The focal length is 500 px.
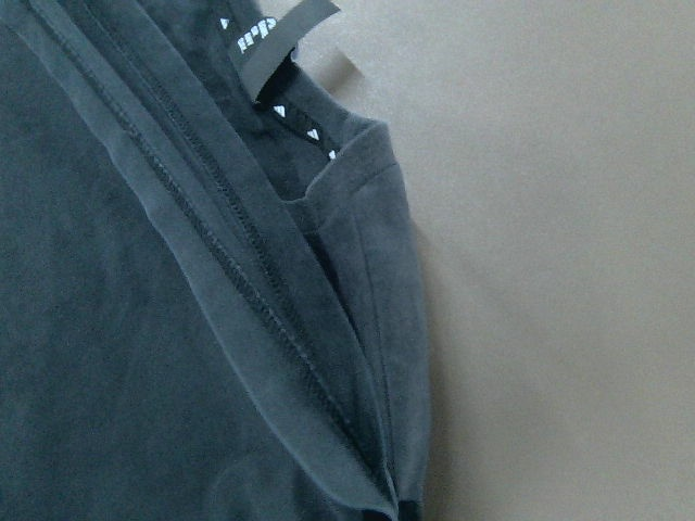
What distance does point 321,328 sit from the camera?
20.0 centimetres

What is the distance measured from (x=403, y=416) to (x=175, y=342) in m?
0.107

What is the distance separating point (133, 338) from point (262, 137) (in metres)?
0.109

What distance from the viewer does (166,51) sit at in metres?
0.238

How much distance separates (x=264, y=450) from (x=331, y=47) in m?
0.182

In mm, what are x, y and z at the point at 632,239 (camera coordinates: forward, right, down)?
(201, 114, -8)

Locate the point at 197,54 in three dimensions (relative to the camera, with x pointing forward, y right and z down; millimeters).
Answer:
(241, -73, -98)

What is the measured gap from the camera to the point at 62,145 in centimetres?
24.5

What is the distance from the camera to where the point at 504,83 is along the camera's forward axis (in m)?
0.220

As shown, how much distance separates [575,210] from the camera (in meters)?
0.206

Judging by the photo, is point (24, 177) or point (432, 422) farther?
point (24, 177)

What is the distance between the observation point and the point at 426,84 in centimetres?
22.5

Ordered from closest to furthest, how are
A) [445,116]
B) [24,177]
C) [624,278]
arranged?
[624,278], [445,116], [24,177]

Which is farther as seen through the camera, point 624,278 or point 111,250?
point 111,250

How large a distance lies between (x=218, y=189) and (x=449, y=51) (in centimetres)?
12.0

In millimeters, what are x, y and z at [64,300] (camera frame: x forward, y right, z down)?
(234, -133, 19)

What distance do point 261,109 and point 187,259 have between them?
3.05 inches

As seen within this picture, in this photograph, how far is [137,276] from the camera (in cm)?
23.1

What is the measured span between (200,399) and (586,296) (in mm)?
166

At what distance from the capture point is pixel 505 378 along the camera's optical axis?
20.1 centimetres

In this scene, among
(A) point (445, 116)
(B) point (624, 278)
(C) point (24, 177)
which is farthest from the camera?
(C) point (24, 177)

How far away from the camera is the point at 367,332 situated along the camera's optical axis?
193 millimetres
